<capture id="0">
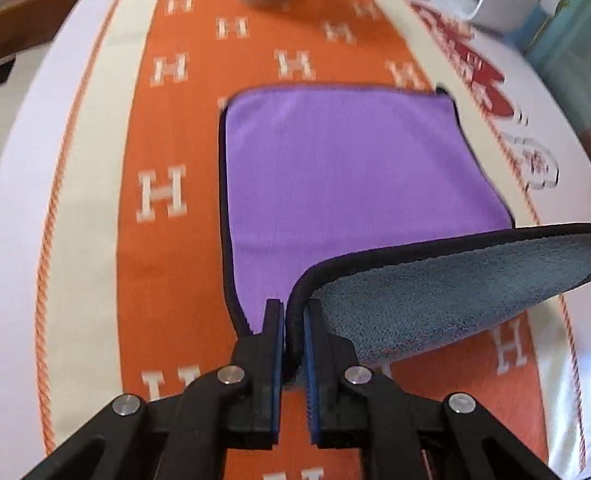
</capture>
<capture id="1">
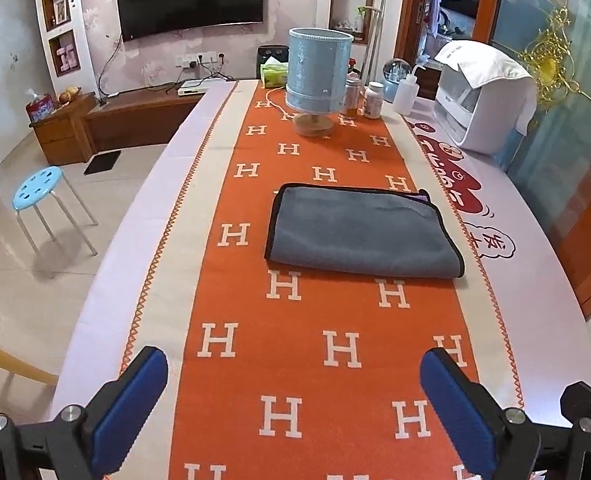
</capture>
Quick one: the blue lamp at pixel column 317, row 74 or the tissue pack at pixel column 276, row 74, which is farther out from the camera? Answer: tissue pack
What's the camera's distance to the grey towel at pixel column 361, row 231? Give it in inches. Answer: 18.1
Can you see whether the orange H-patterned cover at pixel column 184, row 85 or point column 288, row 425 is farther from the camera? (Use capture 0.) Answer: orange H-patterned cover at pixel column 184, row 85
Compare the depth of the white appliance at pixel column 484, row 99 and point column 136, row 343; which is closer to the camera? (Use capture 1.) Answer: point column 136, row 343
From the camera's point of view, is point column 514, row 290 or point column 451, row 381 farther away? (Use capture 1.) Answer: point column 514, row 290
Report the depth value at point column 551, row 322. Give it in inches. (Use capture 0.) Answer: 11.1
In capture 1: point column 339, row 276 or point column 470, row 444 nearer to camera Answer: point column 470, row 444
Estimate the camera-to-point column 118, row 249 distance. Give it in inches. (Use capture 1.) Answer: 17.0
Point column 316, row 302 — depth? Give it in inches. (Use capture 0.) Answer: 4.5
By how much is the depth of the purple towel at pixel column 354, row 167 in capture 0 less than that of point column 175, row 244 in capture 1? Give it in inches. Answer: 5.2
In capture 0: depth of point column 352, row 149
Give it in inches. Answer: 12.6
